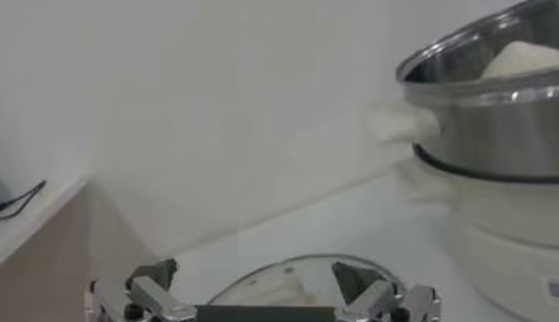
Of the pair pixel (x=295, y=119) and pixel (x=413, y=112), the one farther out is pixel (x=295, y=119).
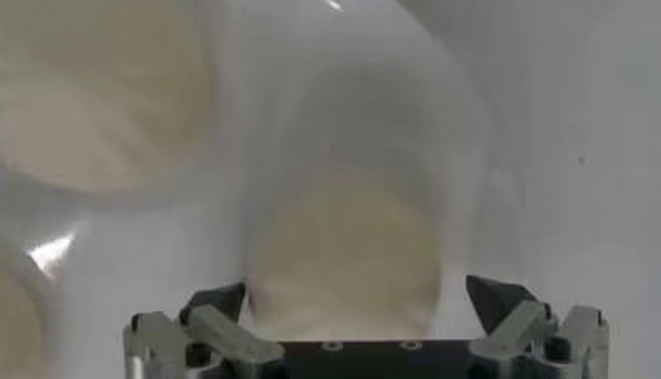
Of the pair pixel (x=45, y=239) and pixel (x=487, y=25), the one farther out is pixel (x=487, y=25).
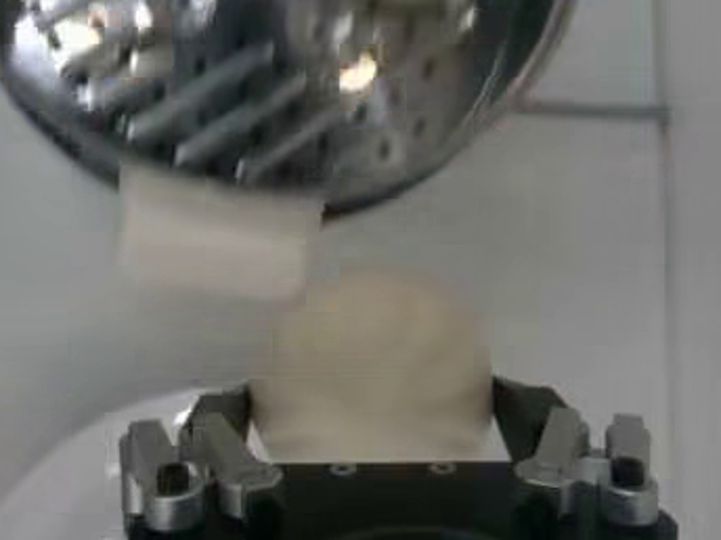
Of the pair pixel (x=227, y=132) and pixel (x=583, y=42), the one farther out is pixel (x=583, y=42).
